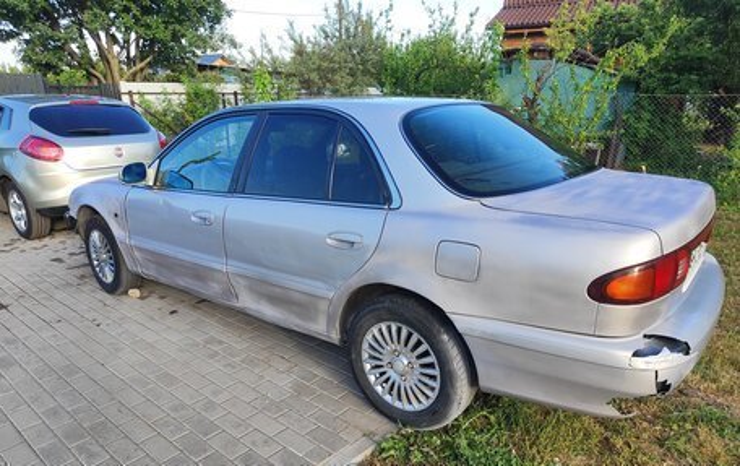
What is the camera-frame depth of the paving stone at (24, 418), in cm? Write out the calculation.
Edge pixels: (4, 404), (33, 427)
Real size parallel to the image plane ~ 19.8 cm
Size in the image = sqrt((33 - 4)**2 + (427 - 404)**2) = 37 px
Focal length ~ 530 px
Depth = focal length * real size / size in the image = 530 * 19.8 / 37 = 283.6 cm
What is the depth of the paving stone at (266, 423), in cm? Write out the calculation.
Edge pixels: (254, 417), (281, 431)
Real size parallel to the image plane ~ 16.2 cm
Size in the image = sqrt((281 - 254)**2 + (431 - 417)**2) = 30 px
Depth = focal length * real size / size in the image = 530 * 16.2 / 30 = 286.2 cm
